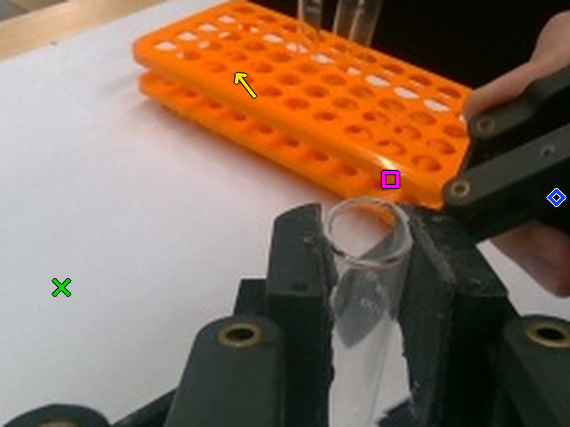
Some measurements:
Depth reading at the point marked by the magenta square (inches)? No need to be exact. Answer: About 12 inches.
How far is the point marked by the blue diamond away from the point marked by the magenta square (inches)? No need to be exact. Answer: About 7 inches.
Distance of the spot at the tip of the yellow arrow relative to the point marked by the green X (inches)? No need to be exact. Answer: About 7 inches.
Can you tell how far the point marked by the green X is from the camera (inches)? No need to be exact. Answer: About 11 inches.
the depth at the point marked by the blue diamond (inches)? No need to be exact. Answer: About 5 inches.
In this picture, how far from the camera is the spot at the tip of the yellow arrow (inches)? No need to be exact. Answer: About 14 inches.
